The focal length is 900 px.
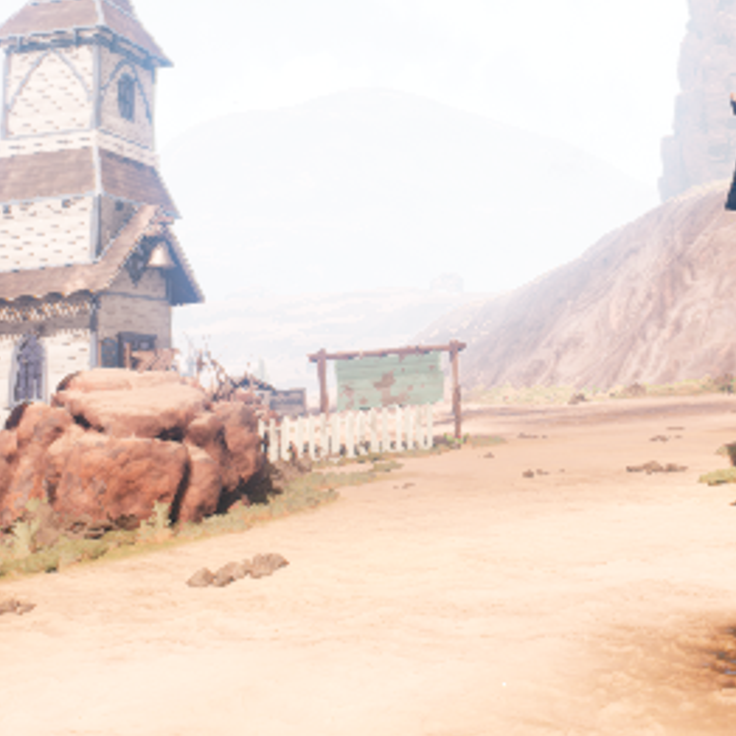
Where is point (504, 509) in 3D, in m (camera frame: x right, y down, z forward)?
(1.60, 1.54, 10.55)

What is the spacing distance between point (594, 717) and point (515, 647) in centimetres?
115

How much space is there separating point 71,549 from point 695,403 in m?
23.9

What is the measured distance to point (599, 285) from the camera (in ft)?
214

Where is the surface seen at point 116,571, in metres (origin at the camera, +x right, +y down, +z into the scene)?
(-2.16, 1.74, 9.63)

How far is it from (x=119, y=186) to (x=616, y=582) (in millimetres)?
26827

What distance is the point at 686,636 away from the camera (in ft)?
16.1

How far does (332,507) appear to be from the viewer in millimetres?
12691

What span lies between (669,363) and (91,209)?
92.7ft

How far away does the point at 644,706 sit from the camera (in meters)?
4.11

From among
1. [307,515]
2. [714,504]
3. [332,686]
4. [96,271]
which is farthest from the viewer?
[96,271]

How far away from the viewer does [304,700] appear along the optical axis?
4939 mm

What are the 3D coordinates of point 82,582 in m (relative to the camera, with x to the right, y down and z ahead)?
(-2.33, 1.74, 9.22)

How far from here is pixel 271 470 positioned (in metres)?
14.1

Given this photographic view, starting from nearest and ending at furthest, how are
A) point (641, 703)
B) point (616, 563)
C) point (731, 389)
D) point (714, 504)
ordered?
point (641, 703), point (616, 563), point (714, 504), point (731, 389)

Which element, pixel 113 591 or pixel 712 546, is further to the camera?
pixel 113 591

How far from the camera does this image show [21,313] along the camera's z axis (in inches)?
1195

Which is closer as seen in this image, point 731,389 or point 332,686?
point 332,686

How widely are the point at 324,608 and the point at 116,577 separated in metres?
3.12

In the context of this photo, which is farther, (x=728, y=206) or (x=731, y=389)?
(x=731, y=389)

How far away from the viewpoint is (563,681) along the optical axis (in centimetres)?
460

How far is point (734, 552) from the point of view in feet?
22.3

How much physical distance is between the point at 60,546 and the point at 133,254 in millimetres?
21751
